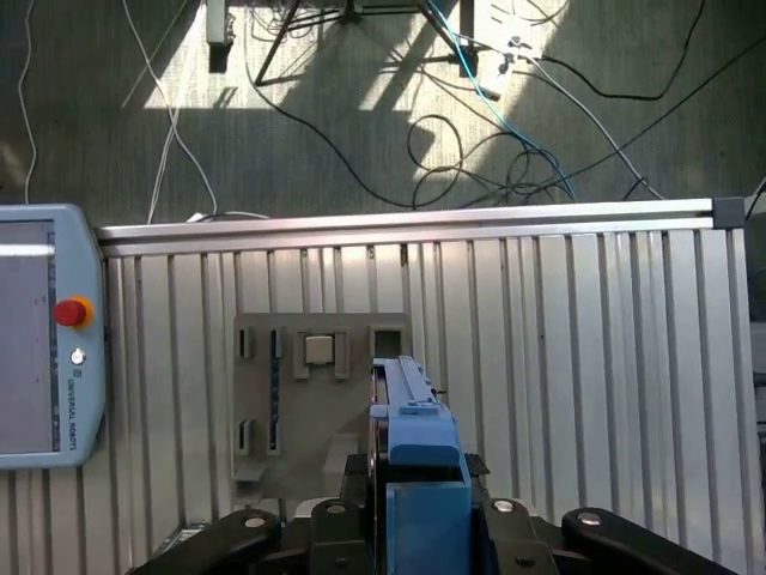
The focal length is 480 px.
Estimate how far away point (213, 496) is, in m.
0.561
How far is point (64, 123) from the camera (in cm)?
141.3
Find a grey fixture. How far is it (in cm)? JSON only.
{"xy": [269, 395], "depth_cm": 55.0}
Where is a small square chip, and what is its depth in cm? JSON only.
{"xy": [317, 350], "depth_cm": 54.8}
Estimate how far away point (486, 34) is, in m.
1.409
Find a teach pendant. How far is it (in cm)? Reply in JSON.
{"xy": [48, 336], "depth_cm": 53.0}
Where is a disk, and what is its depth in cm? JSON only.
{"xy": [402, 388], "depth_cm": 17.7}
